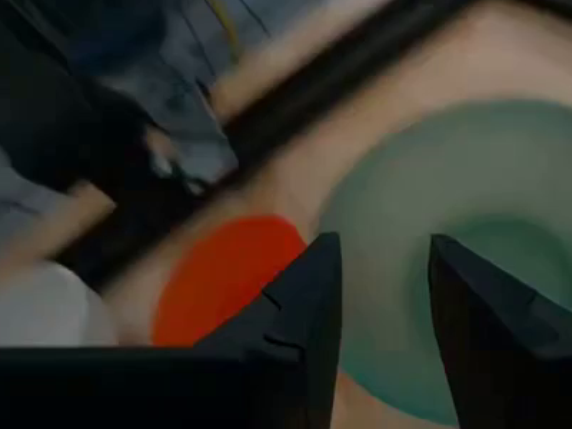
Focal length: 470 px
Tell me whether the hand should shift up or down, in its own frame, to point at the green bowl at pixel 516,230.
down
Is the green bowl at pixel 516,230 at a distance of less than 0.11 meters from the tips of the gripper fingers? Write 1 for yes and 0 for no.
0
